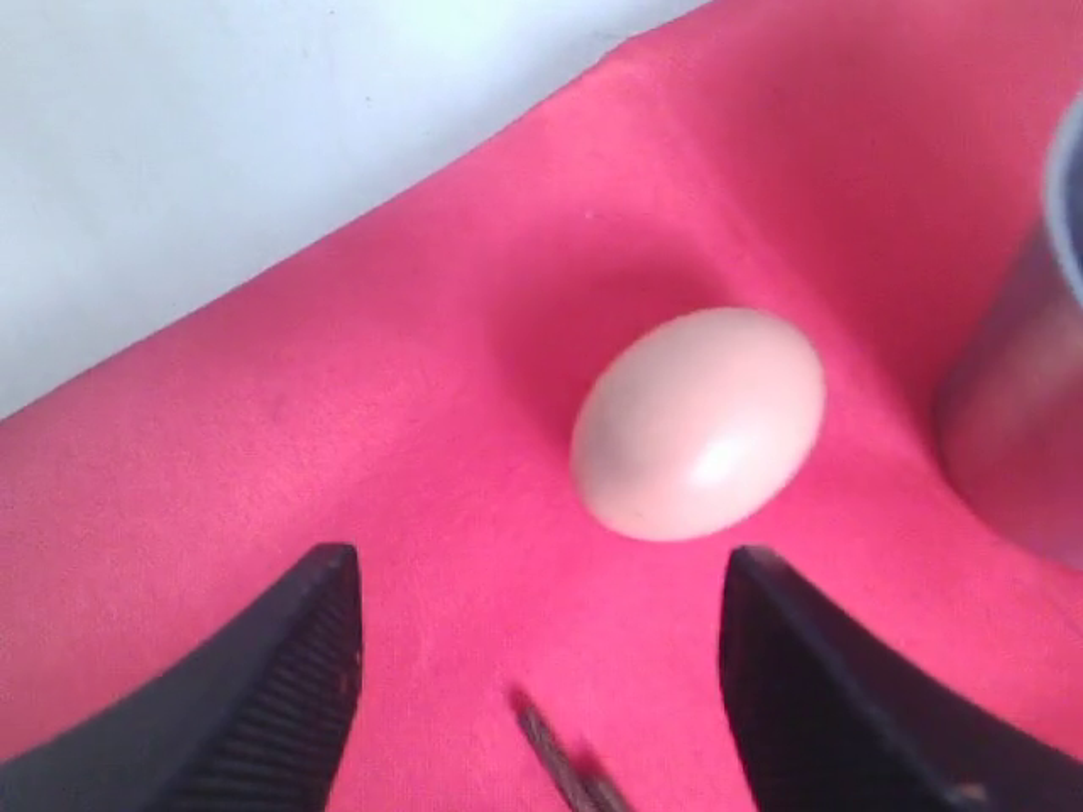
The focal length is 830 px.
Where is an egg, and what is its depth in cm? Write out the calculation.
Pixel: (698, 423)
Edges: (600, 522), (794, 328)
Span in pixels = √((794 - 600)² + (522 - 328)²) = 274 px
Actual span ≈ 5.8 cm
Depth = focal length × actual span / span in pixels = 830 × 5.8 / 274 = 17.6 cm
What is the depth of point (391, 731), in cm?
18.0
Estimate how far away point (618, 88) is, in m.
0.233
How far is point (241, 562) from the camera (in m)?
0.197
